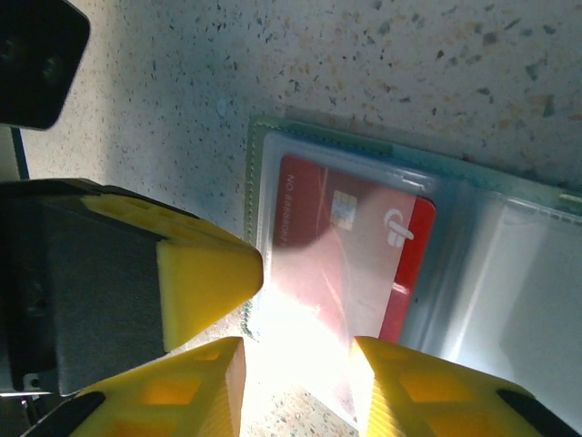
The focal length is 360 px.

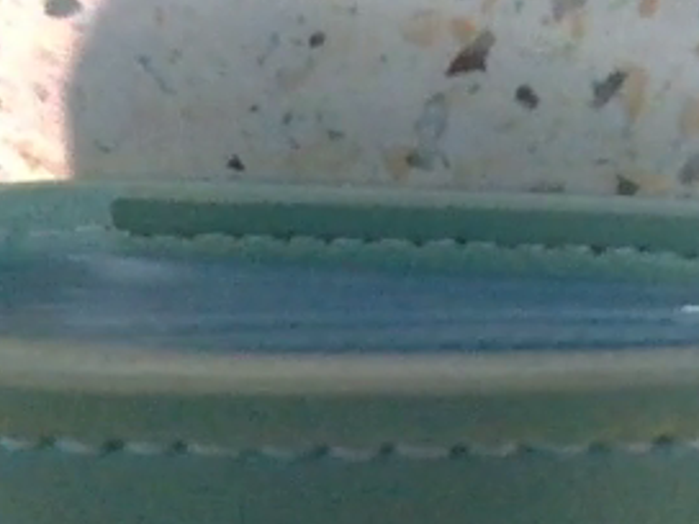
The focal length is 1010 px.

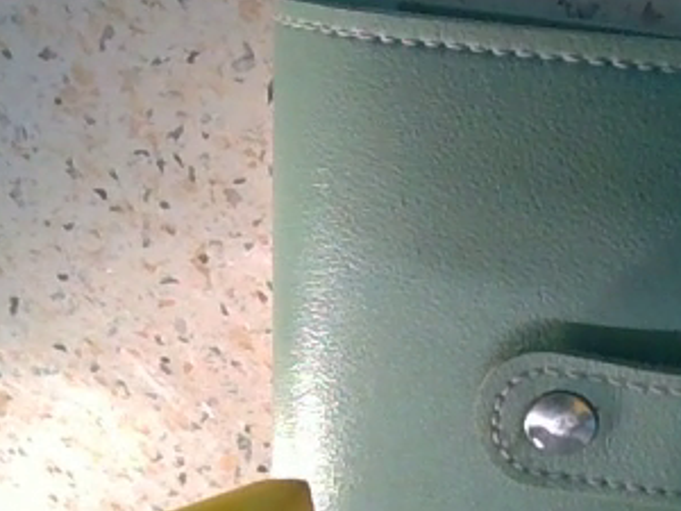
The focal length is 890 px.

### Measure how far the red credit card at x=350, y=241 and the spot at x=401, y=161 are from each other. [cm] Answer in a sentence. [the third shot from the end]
distance from the red credit card at x=350, y=241 to the spot at x=401, y=161 is roughly 2.8 cm

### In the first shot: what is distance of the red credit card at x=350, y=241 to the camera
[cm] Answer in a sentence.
Along the camera's viewing axis, the red credit card at x=350, y=241 is 11.0 cm out.

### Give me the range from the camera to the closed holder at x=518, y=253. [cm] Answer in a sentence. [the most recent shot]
The distance from the camera to the closed holder at x=518, y=253 comes out to 11.9 cm.

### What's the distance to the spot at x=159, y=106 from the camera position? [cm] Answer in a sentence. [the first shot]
The camera is separated from the spot at x=159, y=106 by 19.9 cm.

